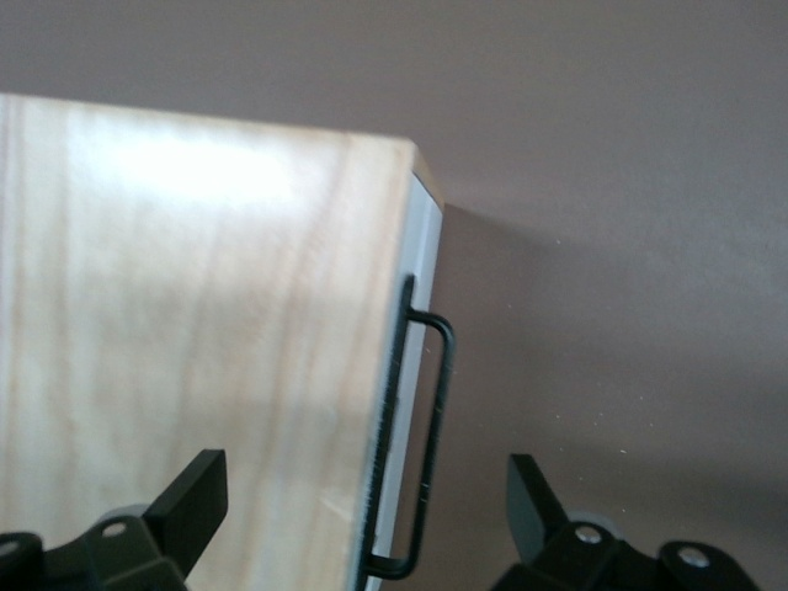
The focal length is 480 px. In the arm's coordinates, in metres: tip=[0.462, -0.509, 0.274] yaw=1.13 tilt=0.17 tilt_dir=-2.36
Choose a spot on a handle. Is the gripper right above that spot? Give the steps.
Handle: at (431, 432)
Where the gripper would land: (436, 358)
Gap right in the picture: about 0.009 m
Gap up in the picture: about -0.023 m
Picture right, in the arm's axes = (cos(yaw), sin(yaw)) = (cos(1.13), sin(1.13)) = (0.427, 0.904)
Picture up, in the arm's axes = (-sin(yaw), cos(yaw)) = (-0.904, 0.427)
Move = gap right * picture right + gap up * picture up = 0.009 * (0.427, 0.904) + (-0.023) * (-0.904, 0.427) = (0.025, -0.002) m
Goal = tip + move = (0.462, -0.509) + (0.025, -0.002) = (0.487, -0.511) m
Length of the move = sqrt(0.025^2 + (-0.002)^2) = 0.025 m
Lined up (within 0.02 m)? 0.025 >= 0.02, so no
